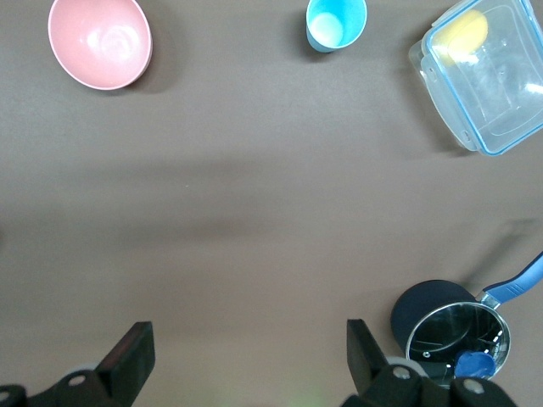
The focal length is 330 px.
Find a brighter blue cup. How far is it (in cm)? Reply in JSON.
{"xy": [336, 21], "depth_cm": 47.4}
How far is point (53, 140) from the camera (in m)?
0.52
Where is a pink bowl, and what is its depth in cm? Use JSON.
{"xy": [100, 40], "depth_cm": 46.8}
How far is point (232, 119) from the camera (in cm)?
51.2
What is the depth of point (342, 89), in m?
0.50
